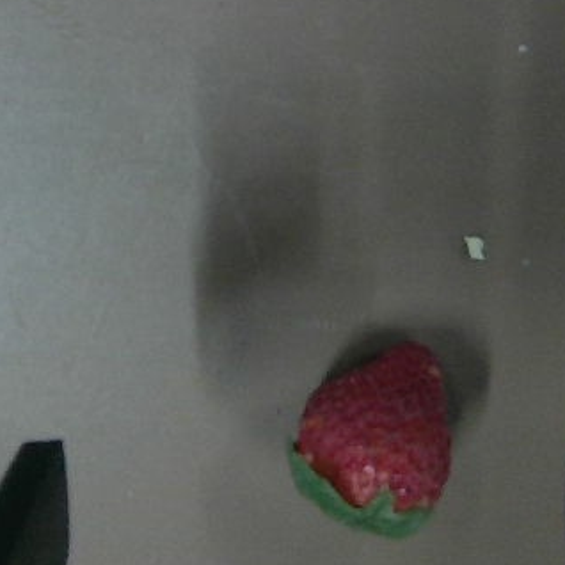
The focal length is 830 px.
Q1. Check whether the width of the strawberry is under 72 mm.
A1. Yes.

